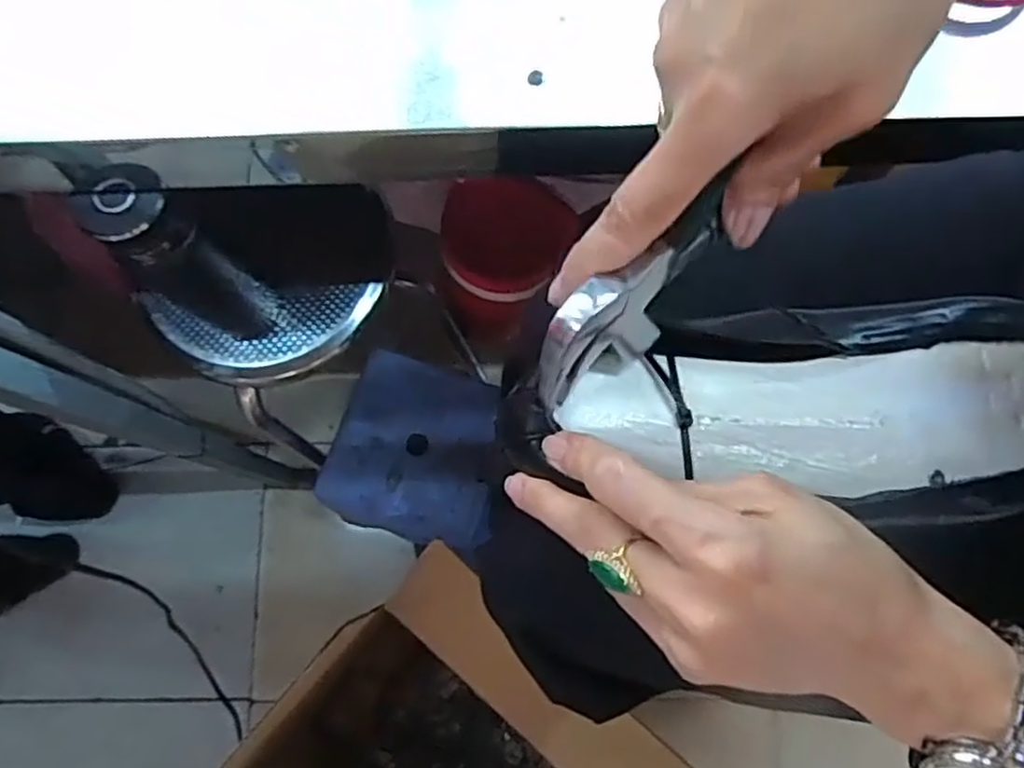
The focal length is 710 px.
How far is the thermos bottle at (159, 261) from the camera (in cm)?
60.4
